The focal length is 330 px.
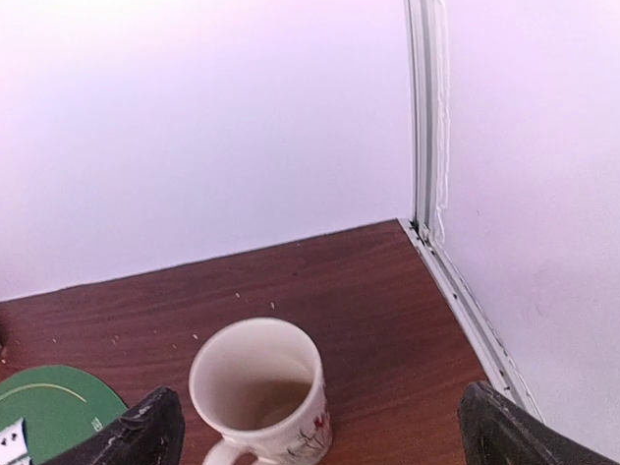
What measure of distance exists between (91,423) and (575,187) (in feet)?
1.851

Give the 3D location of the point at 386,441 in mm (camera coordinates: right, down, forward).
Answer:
(72, 199, 268)

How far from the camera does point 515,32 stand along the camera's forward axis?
22.2 centimetres

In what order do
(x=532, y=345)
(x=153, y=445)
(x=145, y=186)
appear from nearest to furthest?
(x=153, y=445) → (x=532, y=345) → (x=145, y=186)

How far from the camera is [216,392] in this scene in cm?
22.6

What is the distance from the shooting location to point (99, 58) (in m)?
0.339

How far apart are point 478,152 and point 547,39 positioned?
18.0 cm

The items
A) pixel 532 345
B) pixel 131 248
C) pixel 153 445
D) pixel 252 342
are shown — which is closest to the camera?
pixel 153 445

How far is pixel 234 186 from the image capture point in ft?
1.579

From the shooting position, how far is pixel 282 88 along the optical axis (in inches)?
16.10

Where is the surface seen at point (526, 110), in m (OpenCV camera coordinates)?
(0.198, -0.112, 0.247)

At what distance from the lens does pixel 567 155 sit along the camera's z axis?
0.685 ft

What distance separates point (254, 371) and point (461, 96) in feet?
1.240

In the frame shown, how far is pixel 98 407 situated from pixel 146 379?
3.13 inches

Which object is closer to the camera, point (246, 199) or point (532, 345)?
point (532, 345)

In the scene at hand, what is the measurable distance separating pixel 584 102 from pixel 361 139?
0.321 m

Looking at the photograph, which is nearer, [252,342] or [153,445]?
[153,445]

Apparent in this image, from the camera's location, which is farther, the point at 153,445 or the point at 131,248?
the point at 131,248

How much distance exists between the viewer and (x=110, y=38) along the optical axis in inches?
12.89

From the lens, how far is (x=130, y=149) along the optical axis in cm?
42.2

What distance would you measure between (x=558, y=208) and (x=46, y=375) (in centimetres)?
67.5

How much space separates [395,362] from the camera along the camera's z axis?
339 mm

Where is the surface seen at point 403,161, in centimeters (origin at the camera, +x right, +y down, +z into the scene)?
(14.4, -10.9, 49.4)
